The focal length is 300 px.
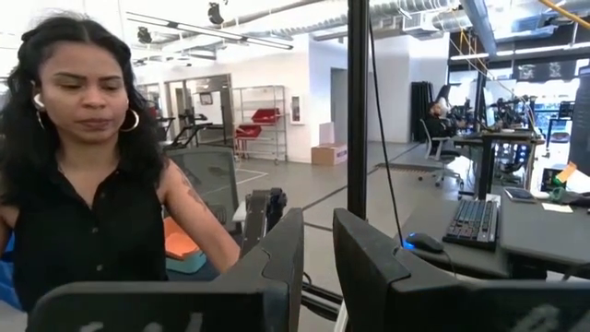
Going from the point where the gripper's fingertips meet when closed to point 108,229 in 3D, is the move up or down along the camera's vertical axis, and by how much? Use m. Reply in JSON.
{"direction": "down", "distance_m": 0.111}

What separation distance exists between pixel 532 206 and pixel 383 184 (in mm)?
3442

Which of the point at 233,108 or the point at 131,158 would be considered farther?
the point at 233,108

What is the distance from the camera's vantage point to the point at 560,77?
4.490 m

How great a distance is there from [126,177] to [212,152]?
1410 mm

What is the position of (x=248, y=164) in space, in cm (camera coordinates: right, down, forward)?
(-91.5, -6.2, 617.8)

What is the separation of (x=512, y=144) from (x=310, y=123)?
3476mm

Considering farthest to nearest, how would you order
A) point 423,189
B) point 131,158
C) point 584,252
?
point 423,189, point 584,252, point 131,158

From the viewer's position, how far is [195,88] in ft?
19.813

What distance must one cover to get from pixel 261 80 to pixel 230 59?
0.816 metres

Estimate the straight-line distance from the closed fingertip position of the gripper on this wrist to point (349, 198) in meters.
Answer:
0.587

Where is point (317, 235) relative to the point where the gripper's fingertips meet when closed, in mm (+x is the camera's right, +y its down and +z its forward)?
(255, 713, 3113)

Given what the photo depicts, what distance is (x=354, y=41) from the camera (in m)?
0.603

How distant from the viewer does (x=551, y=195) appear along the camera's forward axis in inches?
46.57

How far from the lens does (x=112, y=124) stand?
592 mm

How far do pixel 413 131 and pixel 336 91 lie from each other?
173.2 cm

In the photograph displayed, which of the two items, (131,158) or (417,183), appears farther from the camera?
(417,183)

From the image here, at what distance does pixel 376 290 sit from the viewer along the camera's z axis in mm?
67

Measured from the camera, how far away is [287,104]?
600.2cm

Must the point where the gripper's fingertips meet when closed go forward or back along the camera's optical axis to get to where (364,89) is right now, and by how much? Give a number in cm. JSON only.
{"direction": "forward", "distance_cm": 51.6}

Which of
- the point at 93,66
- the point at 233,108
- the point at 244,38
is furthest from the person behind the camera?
the point at 233,108

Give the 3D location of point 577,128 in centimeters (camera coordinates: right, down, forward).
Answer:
(102.6, -14.0, 106.8)

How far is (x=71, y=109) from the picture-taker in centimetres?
53.5

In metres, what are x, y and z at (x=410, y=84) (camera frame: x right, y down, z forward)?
(2.259, -1.595, 5.711)

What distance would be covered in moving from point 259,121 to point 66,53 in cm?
572.8

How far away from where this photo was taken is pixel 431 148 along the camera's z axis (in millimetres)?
3938
